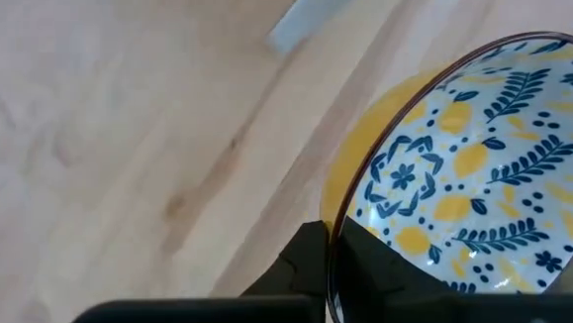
Quick one: pixel [402, 165] or pixel [82, 308], which is farther out from the camera? Tell me briefly.
Looks like pixel [82, 308].
Which is the more faraway one, pixel [314, 104] or pixel [113, 210]? Tell me briefly.
Farther: pixel [314, 104]
Give me the depth of pixel [118, 208]. Roughly is fine. Tell me briefly.
Close to 8 inches.
